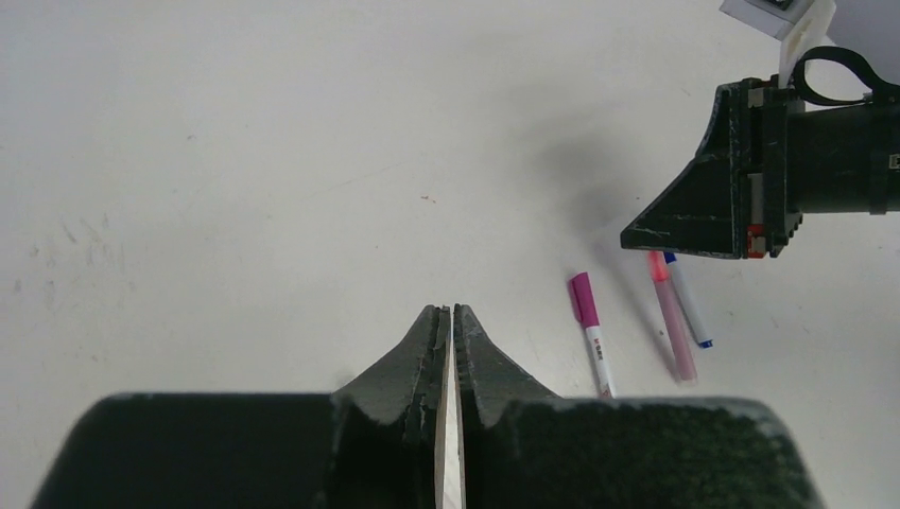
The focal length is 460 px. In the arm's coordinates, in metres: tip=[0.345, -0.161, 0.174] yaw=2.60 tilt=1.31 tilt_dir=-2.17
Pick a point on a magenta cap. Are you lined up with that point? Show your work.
Magenta cap: at (586, 310)
Where the gripper would land, going straight down: (400, 388)
Error right in the picture ≈ 0.130 m
Error up in the picture ≈ 0.058 m
Picture right, in the arm's axes = (cos(yaw), sin(yaw)) = (cos(2.60), sin(2.60)) = (-0.857, 0.516)
Picture up, in the arm's axes = (-sin(yaw), cos(yaw)) = (-0.516, -0.857)
Move = error right × picture right + error up × picture up = 0.130 × (-0.857, 0.516) + 0.058 × (-0.516, -0.857) = (-0.141, 0.017) m
Goal = tip + move = (0.345, -0.161) + (-0.141, 0.017) = (0.204, -0.144) m
Distance to move = √((-0.141)² + 0.017²) = 0.142 m
Lined up (within 0.02 m)? 0.142 ≥ 0.02, so no
